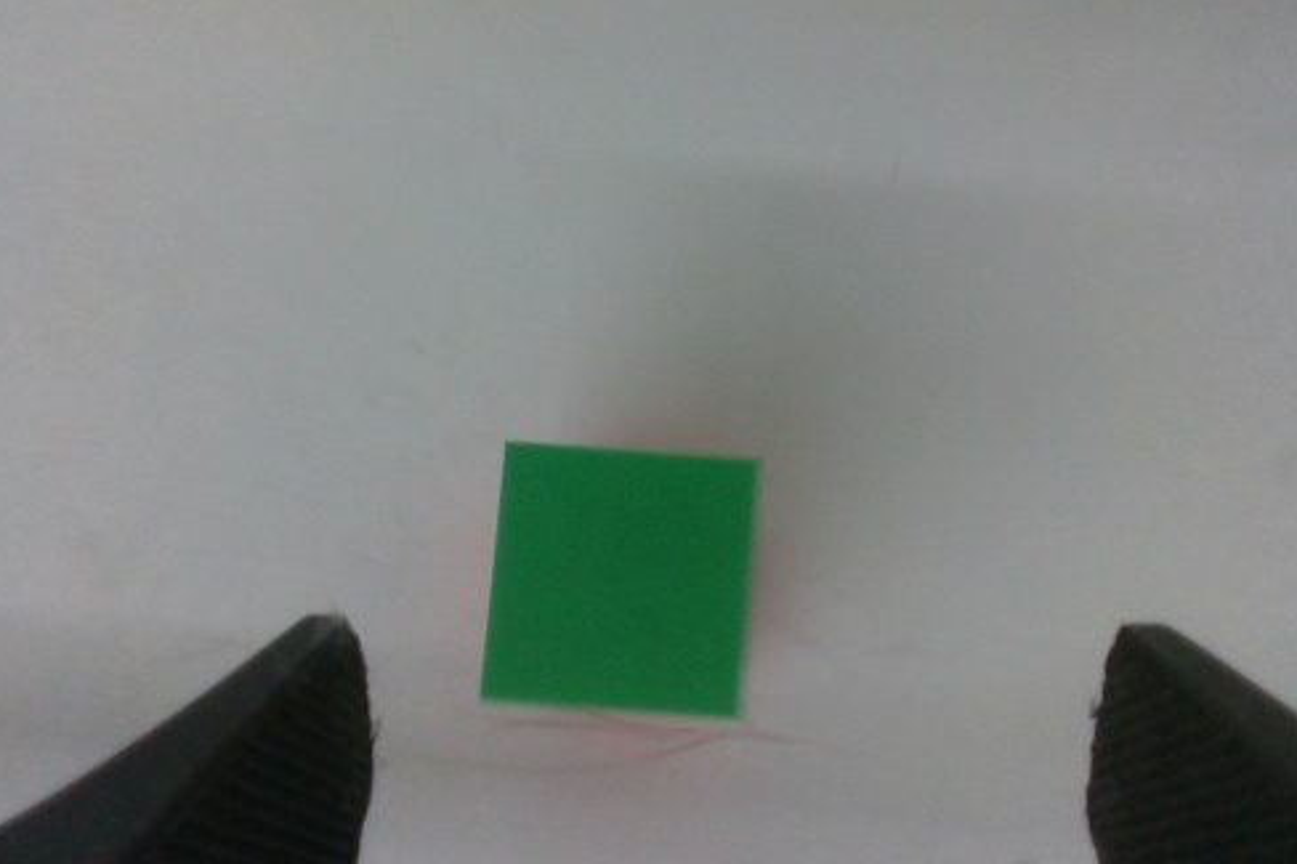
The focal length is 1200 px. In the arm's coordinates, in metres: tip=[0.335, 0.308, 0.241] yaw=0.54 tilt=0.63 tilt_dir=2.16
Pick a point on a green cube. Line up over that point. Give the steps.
Green cube: pixel (620, 575)
Where the gripper would land: (725, 712)
Offset right in the picture ≈ -0.021 m
Offset up in the picture ≈ 0.025 m
Picture right, in the arm's axes = (cos(yaw), sin(yaw)) = (cos(0.54), sin(0.54)) = (0.858, 0.514)
Picture up, in the arm's axes = (-sin(yaw), cos(yaw)) = (-0.514, 0.858)
Move = offset right × picture right + offset up × picture up = -0.021 × (0.858, 0.514) + 0.025 × (-0.514, 0.858) = (-0.031, 0.011) m
New position = tip + move = (0.335, 0.308) + (-0.031, 0.011) = (0.304, 0.319) m
Length of the move = √((-0.031)² + 0.011²) = 0.033 m
Lined up to begin with (within 0.02 m)? 0.033 ≥ 0.02, so no
